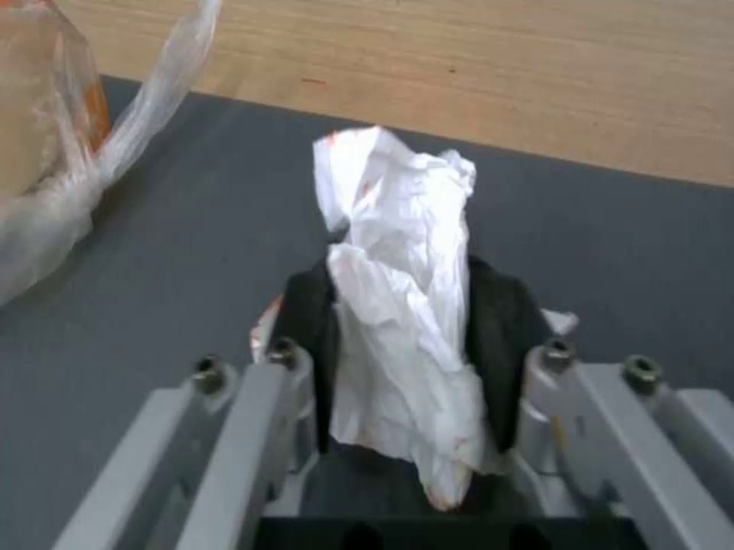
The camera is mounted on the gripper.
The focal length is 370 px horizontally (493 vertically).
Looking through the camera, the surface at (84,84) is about 132 millimeters away.
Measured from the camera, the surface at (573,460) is 73 millimeters away.
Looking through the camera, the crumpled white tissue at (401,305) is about 99 millimeters away.
